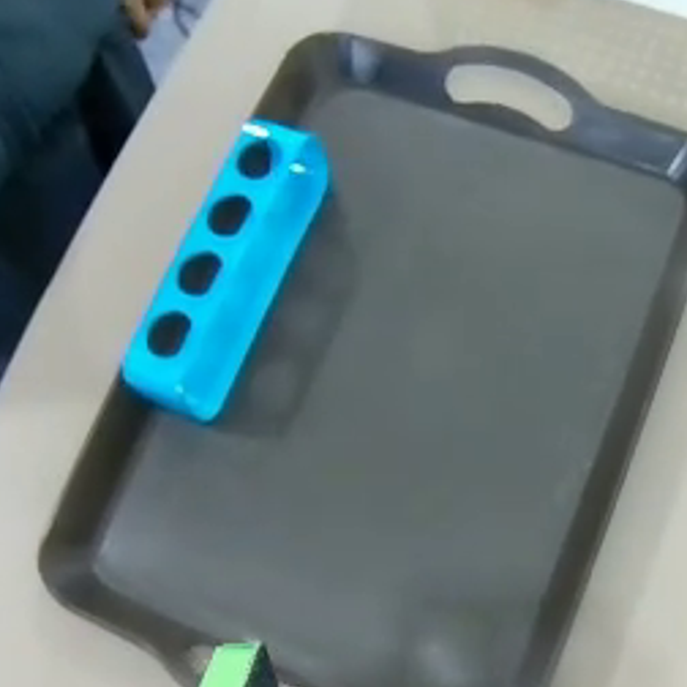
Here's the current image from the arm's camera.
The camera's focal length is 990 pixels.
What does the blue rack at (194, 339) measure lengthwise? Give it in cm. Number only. 17.2
